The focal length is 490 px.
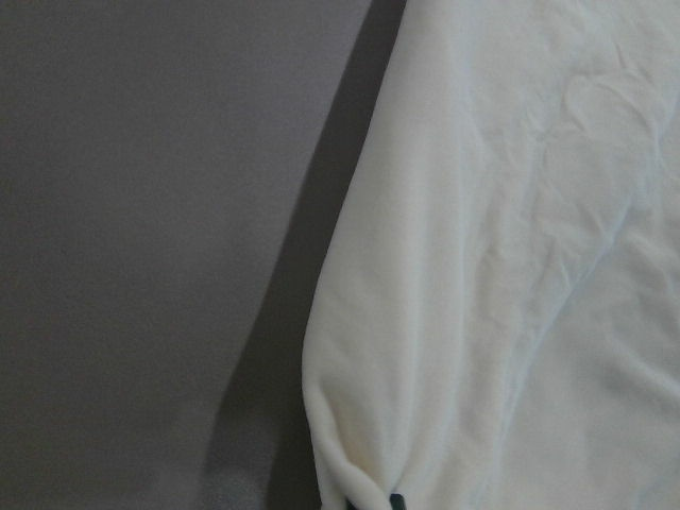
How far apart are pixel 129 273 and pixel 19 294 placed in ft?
0.09

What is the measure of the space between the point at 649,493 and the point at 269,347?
0.22 m

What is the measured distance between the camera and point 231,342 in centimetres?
16.0

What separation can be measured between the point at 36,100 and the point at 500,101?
16.9cm

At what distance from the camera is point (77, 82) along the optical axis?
0.14 meters

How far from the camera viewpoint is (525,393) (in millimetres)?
213

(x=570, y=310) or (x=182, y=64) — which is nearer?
(x=182, y=64)

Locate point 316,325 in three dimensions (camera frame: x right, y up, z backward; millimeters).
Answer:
(-7, -21, -150)

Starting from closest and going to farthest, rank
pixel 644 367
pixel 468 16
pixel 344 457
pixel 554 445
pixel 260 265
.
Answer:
pixel 344 457, pixel 260 265, pixel 468 16, pixel 554 445, pixel 644 367

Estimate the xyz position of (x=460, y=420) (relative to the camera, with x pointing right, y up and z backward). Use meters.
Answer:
(0.044, -0.060, -0.183)

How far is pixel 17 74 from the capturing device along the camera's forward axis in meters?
0.13

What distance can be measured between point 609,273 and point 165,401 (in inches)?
8.08

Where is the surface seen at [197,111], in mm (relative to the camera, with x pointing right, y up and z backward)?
(-45, 46, -156)

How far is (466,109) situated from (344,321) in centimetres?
10.5

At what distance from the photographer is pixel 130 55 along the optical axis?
148 mm

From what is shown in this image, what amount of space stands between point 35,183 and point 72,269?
0.03 metres

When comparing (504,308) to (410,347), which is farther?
(504,308)

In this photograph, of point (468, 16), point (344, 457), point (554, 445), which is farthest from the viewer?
point (554, 445)

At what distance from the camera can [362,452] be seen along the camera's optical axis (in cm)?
13.9

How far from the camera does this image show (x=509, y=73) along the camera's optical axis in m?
0.21

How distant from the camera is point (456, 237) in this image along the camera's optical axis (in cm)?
18.3

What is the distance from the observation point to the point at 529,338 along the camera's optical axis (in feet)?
0.70

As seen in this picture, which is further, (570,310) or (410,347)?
(570,310)
